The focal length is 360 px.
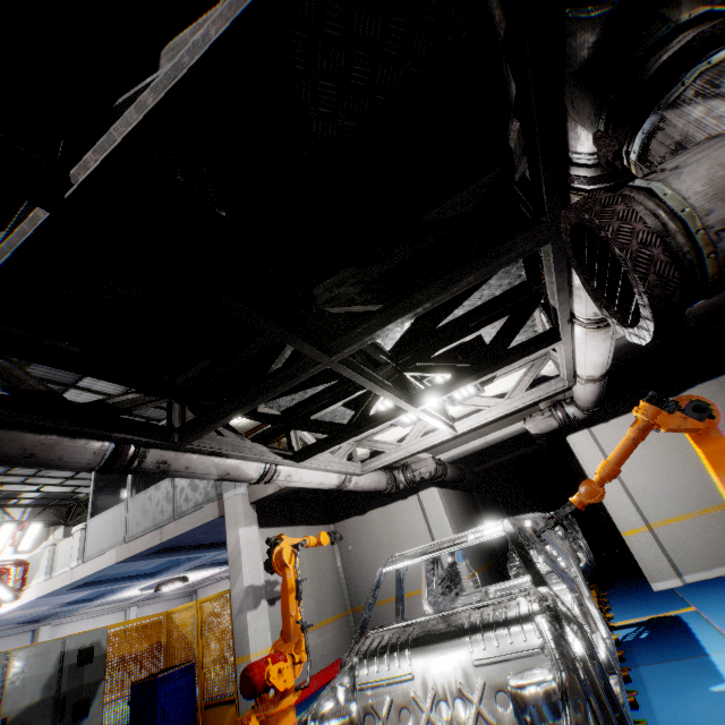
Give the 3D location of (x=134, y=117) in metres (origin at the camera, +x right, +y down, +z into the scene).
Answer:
(-0.93, -1.00, 1.48)

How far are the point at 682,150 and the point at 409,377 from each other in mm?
4206

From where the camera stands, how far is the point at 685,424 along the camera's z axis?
348 cm

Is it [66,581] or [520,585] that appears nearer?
[520,585]

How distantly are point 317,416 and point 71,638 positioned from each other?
562 centimetres

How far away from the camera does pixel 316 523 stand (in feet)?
34.3

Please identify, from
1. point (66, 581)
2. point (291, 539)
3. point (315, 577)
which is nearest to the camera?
point (291, 539)

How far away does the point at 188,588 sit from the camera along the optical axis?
22656 millimetres

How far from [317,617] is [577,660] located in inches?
331

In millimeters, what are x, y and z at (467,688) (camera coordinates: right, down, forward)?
(673, 2092, 2328)

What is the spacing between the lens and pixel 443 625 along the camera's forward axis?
266 centimetres

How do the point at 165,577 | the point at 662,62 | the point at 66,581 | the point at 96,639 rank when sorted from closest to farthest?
the point at 662,62, the point at 96,639, the point at 66,581, the point at 165,577

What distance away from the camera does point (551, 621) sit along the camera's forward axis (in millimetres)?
2273

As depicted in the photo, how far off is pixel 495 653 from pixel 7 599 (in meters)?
16.3

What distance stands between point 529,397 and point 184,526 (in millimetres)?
8557

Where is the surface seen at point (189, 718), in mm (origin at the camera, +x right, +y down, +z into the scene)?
(-3243, 6688, 6805)

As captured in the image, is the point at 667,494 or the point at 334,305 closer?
the point at 334,305

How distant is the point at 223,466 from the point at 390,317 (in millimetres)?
2914

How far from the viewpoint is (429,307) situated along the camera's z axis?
290 cm

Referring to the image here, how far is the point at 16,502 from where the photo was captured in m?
17.7

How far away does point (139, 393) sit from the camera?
147 inches

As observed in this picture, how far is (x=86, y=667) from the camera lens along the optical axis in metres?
6.03

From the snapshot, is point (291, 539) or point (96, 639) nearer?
point (291, 539)
